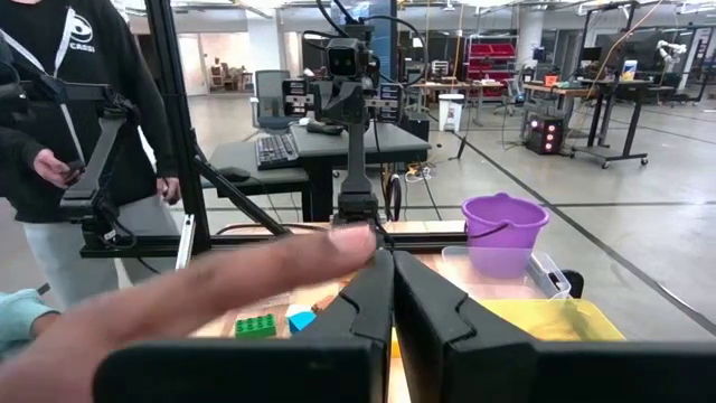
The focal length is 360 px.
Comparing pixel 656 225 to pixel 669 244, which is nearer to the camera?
pixel 669 244

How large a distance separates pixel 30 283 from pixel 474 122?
5.726m

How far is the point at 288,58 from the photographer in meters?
4.909

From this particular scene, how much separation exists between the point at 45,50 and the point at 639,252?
3.236 m

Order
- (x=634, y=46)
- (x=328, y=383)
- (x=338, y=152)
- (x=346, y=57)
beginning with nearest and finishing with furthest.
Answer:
(x=328, y=383)
(x=346, y=57)
(x=338, y=152)
(x=634, y=46)

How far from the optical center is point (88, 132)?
810mm

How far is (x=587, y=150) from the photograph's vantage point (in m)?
4.563

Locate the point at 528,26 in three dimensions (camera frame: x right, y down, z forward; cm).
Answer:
(241.8, -250.4, 515.0)

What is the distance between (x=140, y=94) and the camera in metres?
0.932

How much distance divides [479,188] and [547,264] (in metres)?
3.032

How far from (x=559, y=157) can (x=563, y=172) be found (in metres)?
0.678

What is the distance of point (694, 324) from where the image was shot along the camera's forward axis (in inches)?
73.54

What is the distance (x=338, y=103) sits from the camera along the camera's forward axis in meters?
0.493

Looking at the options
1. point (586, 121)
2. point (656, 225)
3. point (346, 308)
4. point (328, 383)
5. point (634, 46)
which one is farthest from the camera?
point (586, 121)

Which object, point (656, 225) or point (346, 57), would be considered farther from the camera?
point (656, 225)

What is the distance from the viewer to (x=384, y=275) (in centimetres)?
8.6

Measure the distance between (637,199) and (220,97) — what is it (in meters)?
5.213

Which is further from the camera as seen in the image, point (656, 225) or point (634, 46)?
point (634, 46)

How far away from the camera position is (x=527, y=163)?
14.306 feet

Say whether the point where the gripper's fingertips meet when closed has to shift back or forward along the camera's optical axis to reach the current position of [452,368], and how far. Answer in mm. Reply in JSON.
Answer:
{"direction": "back", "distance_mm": 51}

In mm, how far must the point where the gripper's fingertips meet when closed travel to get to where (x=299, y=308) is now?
593

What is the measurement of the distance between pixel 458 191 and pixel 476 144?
1.878 meters

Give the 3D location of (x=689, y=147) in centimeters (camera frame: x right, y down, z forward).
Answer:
(451.5, -75.2, 493.1)

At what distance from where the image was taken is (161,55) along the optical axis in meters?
0.656

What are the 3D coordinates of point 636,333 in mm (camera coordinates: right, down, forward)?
(1392, 656, 1814)

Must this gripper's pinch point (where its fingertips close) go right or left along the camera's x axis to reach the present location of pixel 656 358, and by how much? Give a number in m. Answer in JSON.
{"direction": "right", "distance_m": 0.018}

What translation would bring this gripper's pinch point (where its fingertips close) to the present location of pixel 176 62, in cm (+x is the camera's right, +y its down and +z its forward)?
(-35.0, -27.9, 56.4)
